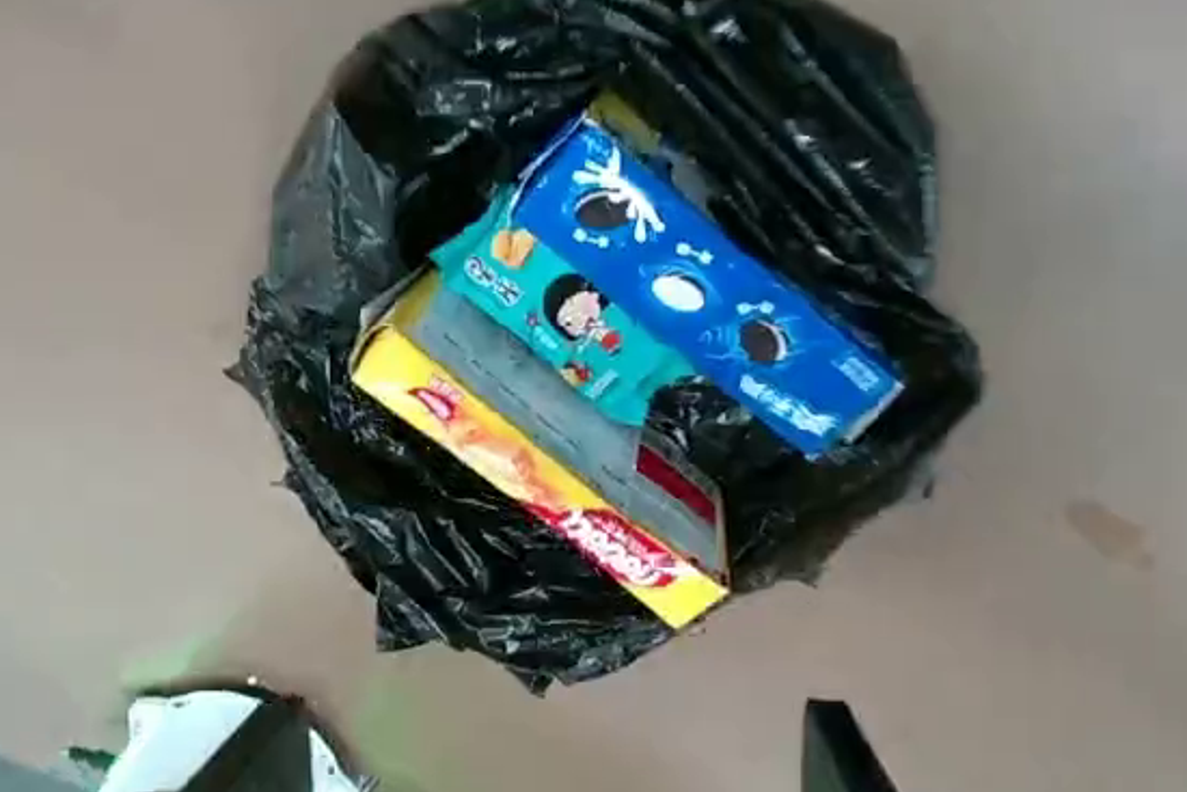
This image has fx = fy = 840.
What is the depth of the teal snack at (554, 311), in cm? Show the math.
Actual size ≈ 12.2 cm
Edges: (468, 226), (648, 403)
Size in pixels = √((648 − 468)² + (403 − 226)²) = 252 px
Depth = focal length × actual size / size in pixels = 840 × 12.2 / 252 = 40.7 cm
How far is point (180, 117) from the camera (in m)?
0.39
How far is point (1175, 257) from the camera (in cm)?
37.5
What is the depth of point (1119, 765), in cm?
56.9
